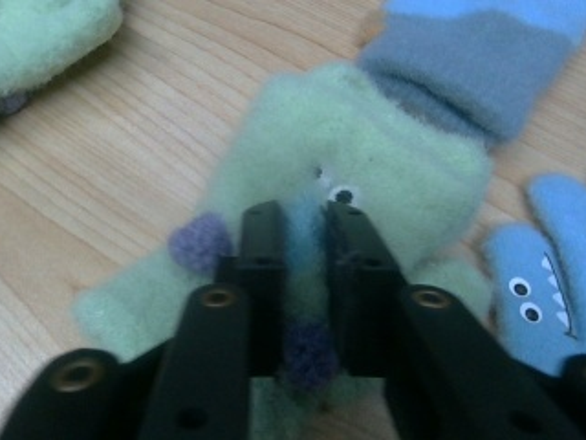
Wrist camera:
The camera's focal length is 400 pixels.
### What's the minimum gripper opening that fits around the small purple pompom at (198, 242)? [cm] Reply in plain English.
Roughly 1.3 centimeters.

### Looking at this photo, what's the depth of the small purple pompom at (198, 242)? [cm] Reply in plain English.
Maybe 8.9 centimeters.

### Estimate how far from the lens the blue glove at (574, 283) is. [cm] Reply in plain English.
Depth: 10.7 centimeters.

